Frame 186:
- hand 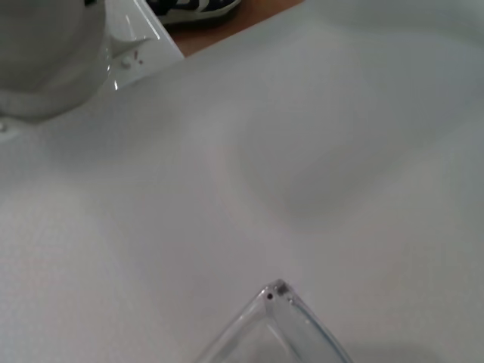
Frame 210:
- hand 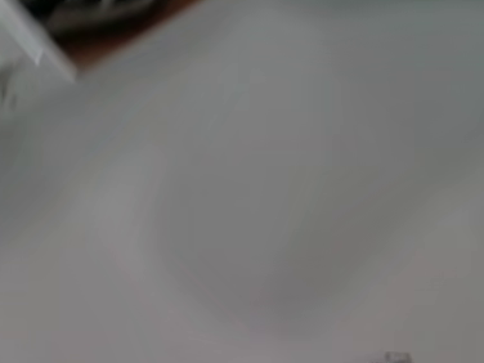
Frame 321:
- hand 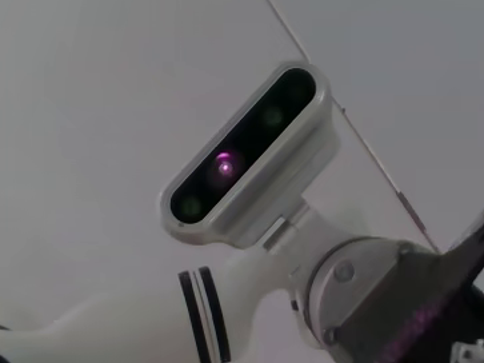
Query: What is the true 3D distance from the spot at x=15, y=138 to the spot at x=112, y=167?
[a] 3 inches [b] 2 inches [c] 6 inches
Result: [a]
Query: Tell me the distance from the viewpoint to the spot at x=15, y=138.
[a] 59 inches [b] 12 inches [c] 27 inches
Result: [c]
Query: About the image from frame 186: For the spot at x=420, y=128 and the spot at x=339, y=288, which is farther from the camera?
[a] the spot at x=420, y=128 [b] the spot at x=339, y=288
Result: [a]
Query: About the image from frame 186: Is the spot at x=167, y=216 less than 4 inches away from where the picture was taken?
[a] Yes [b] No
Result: [b]
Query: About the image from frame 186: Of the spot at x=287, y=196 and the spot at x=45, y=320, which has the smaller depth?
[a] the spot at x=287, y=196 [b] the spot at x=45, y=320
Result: [b]
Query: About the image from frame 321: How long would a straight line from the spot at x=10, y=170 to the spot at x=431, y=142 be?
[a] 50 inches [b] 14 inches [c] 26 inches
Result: [b]
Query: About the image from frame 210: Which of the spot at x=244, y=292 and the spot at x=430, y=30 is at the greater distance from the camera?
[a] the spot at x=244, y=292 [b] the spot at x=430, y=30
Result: [b]
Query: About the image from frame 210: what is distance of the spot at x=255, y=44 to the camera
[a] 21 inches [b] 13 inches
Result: [b]
